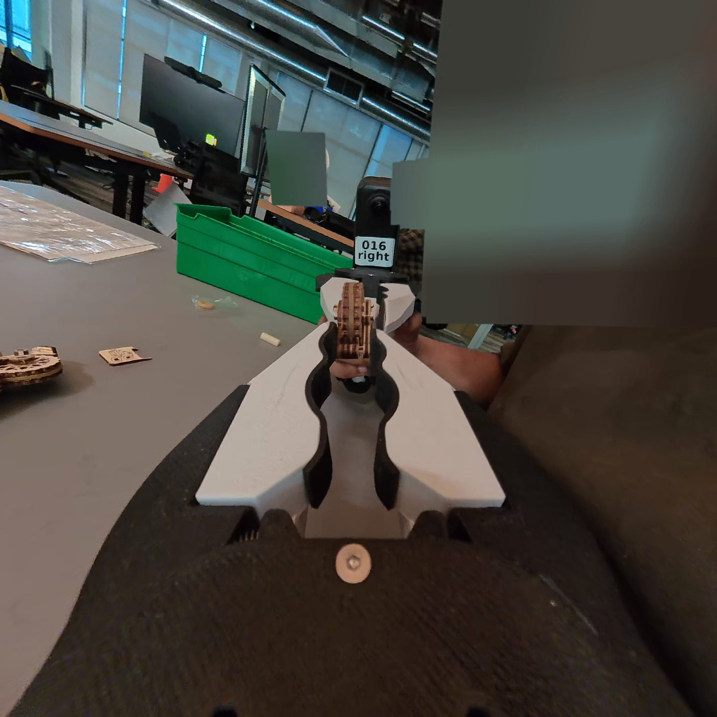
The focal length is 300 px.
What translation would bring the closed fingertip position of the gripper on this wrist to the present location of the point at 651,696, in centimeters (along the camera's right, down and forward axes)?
(3.9, 6.0, -11.2)

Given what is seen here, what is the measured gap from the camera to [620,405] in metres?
0.180

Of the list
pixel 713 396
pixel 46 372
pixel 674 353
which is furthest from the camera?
pixel 46 372

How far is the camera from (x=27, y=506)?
0.149 metres

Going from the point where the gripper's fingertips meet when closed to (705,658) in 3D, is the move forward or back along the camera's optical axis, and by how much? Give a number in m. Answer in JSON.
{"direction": "back", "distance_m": 0.042}

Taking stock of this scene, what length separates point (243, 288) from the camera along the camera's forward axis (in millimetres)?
496

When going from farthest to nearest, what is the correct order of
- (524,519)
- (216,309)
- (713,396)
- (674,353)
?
(216,309) → (674,353) → (713,396) → (524,519)

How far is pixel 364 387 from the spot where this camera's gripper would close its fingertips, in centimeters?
17.9

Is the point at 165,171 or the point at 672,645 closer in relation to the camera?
the point at 672,645

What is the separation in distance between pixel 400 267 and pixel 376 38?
11.831 feet

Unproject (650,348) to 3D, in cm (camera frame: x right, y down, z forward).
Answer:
(17.5, -0.6, 18.1)

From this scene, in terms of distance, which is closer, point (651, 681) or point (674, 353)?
point (651, 681)

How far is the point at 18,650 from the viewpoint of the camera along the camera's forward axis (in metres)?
0.111

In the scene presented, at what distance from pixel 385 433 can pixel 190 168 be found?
150.16 inches

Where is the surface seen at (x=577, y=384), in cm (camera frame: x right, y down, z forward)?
(15.6, 1.8, 21.4)

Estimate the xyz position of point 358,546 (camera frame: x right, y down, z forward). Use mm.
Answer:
(0, 33, 53)

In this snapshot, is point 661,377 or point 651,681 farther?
point 661,377

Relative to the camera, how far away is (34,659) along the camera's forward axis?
0.111m

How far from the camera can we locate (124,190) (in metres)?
2.454

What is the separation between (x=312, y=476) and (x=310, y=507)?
0.155 m

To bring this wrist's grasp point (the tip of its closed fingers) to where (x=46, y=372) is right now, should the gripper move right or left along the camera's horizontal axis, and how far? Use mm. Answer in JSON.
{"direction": "left", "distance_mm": 202}

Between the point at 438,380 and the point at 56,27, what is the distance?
8587mm

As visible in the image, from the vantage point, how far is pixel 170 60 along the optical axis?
442.4 centimetres

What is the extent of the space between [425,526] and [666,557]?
0.493ft

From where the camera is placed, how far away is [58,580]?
0.131m

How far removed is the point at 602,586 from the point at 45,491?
23.4cm

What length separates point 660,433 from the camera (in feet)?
0.508
